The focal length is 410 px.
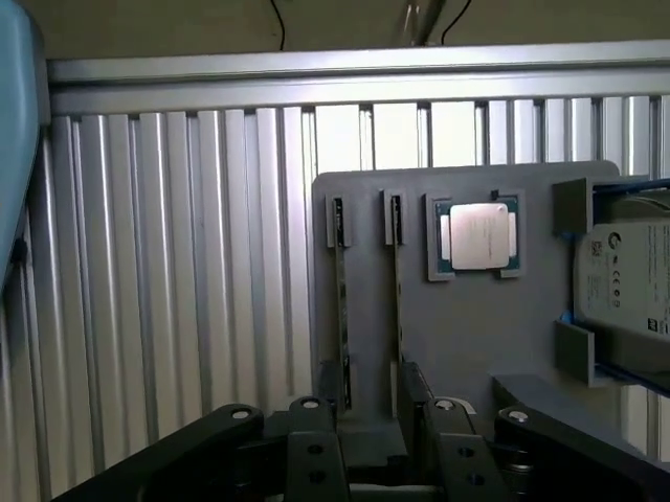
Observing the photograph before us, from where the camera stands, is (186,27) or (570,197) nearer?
(570,197)

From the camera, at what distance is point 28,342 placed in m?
0.293

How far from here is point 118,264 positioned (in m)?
0.290

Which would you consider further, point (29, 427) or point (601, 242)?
point (29, 427)

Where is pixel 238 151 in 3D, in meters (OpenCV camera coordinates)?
(-0.067, -0.073, 0.287)

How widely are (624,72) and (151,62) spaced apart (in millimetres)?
329

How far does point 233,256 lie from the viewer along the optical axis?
29.0cm

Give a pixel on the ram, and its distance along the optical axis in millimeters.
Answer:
(397,298), 276 millimeters

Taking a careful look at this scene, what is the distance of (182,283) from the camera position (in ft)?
0.955

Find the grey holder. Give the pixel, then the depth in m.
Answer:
(461,346), 0.282 m

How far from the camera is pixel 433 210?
0.884 feet

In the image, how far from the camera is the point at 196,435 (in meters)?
0.091

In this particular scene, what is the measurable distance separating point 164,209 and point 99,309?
85 millimetres

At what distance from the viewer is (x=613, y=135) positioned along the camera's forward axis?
0.285m

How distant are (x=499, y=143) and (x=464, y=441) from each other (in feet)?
0.806

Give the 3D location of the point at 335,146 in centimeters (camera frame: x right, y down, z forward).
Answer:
(0.1, -7.6, 28.6)

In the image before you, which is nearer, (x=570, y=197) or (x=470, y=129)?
(x=570, y=197)

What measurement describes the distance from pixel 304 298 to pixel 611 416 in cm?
23.1

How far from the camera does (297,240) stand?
11.35 inches
